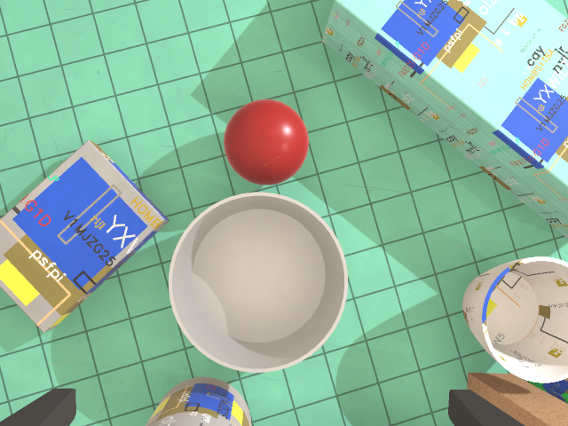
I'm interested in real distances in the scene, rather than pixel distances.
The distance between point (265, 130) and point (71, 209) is 6 inches.
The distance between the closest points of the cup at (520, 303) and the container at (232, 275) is 3 inches.
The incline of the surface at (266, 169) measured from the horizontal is 49 deg.
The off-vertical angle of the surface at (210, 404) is 0 deg.
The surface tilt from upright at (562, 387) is 0 deg.
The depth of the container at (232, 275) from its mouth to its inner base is 2 inches.
